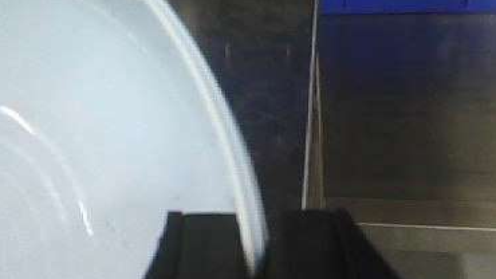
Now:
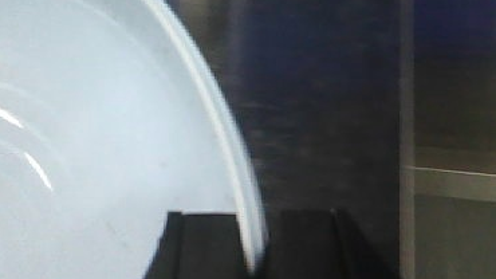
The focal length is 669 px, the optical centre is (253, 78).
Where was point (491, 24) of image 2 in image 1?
[431, 52]
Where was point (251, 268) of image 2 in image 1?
on the gripper
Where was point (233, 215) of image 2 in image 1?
on the gripper
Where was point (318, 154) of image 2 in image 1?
hidden
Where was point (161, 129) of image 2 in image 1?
moved
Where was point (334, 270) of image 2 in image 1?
on the gripper
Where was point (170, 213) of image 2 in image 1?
on the gripper
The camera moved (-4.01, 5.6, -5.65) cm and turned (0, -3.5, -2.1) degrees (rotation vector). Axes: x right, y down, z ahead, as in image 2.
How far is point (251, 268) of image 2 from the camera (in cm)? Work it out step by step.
Same point in image 1: it moves with the camera, so can't triangulate
Depth by eye ≈ 10.0 cm
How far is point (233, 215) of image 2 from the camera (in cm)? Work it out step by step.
Same point in image 1: it moves with the camera, so can't triangulate
Depth by eye ≈ 11.1 cm
